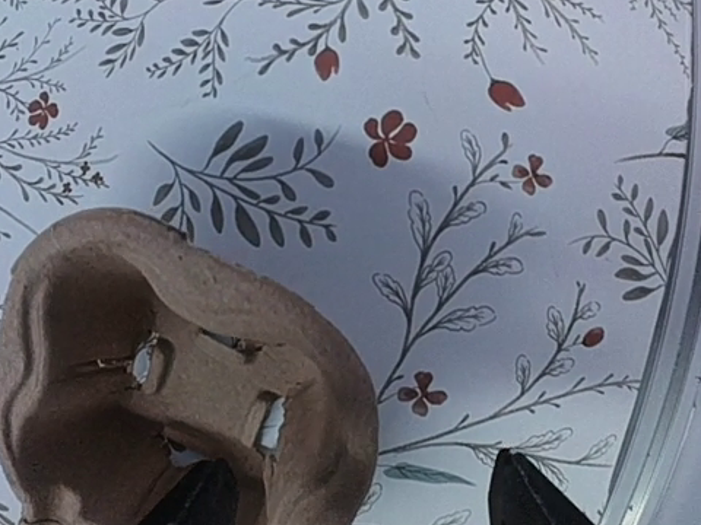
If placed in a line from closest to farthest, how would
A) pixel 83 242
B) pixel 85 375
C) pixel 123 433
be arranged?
pixel 83 242 → pixel 85 375 → pixel 123 433

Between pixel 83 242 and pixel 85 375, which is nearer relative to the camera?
pixel 83 242

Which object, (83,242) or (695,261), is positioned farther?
(695,261)

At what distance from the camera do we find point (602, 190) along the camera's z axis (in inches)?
5.63

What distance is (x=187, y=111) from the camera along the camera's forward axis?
150 millimetres

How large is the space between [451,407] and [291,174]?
88 mm

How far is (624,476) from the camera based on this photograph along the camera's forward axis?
0.482ft

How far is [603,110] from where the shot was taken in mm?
142

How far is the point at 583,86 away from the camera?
14.2 centimetres

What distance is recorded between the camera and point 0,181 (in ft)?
0.512

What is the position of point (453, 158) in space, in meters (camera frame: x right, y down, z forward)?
(0.031, -0.031, 0.146)

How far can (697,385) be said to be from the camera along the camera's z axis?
147 millimetres

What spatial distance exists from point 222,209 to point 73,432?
86 millimetres

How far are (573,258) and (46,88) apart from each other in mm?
193

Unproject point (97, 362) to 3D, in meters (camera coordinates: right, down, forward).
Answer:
(-0.074, 0.030, 0.131)

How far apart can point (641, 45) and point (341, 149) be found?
0.363ft

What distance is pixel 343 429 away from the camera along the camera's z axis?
0.344ft

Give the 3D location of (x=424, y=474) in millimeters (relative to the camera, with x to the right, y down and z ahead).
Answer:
(24, 69, 151)

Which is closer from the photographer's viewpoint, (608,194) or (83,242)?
(83,242)

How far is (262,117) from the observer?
149 millimetres

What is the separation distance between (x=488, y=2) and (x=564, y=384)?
12.6 cm

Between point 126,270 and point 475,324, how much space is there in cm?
10.0

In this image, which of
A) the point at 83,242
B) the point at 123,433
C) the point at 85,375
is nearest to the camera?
the point at 83,242
